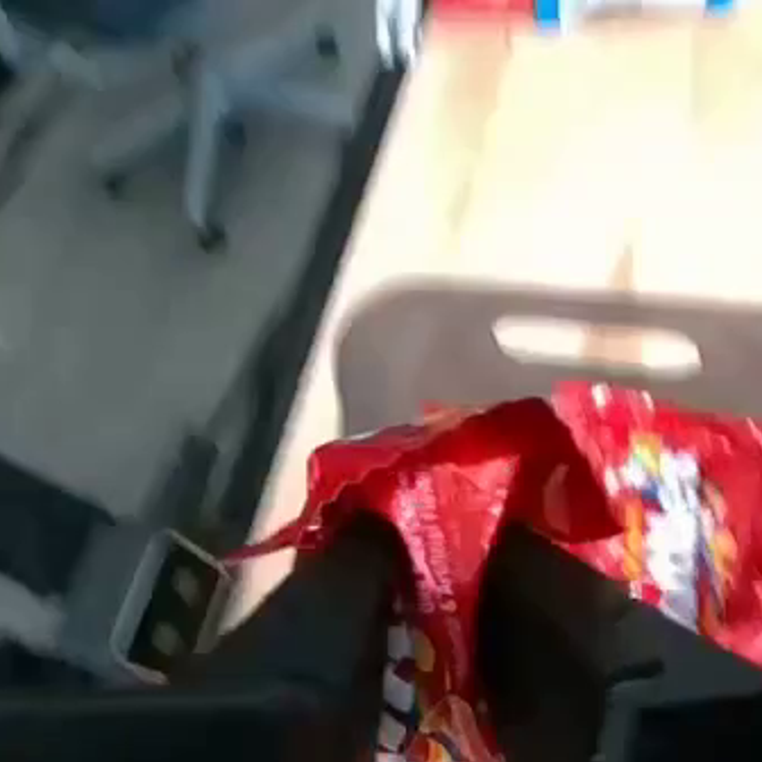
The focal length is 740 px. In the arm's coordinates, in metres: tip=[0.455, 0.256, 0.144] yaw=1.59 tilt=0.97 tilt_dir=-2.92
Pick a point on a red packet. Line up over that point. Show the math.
Red packet: at (445, 490)
Spot straight below the gripper: (436, 533)
Error right in the image ≈ 0.005 m
Error up in the image ≈ -0.001 m
Image right, in the arm's axes = (cos(yaw), sin(yaw)) = (cos(1.59), sin(1.59)) = (-0.019, 1.000)
Image up, in the arm's axes = (-sin(yaw), cos(yaw)) = (-1.000, -0.019)
Move = error right * image right + error up * image up = 0.005 * (-0.019, 1.000) + (-0.001) * (-1.000, -0.019) = (0.001, 0.005) m
Target = tip + move = (0.455, 0.256) + (0.001, 0.005) = (0.456, 0.261) m
Distance to move = sqrt(0.001^2 + 0.005^2) = 0.005 m
Lined up already (within 0.02 m)? 0.005 < 0.02, so yes
